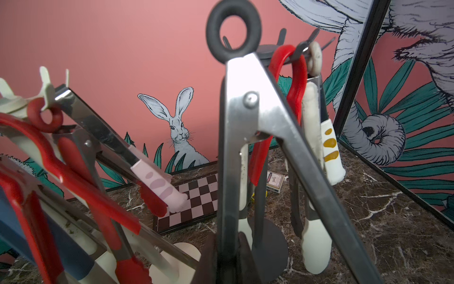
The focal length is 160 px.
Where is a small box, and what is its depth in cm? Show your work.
Pixel: (274, 182)
Edges: (271, 190), (276, 173)
Apparent span = √((276 - 271)² + (190 - 173)²) = 18 px
Actual span ≈ 6.1 cm
Depth = focal length × actual span / apparent span = 160 × 6.1 / 18 = 54.2 cm
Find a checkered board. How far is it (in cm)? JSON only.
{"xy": [193, 199], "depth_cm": 48.9}
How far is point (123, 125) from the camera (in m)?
0.521
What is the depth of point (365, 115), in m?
0.604
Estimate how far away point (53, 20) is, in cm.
36.2
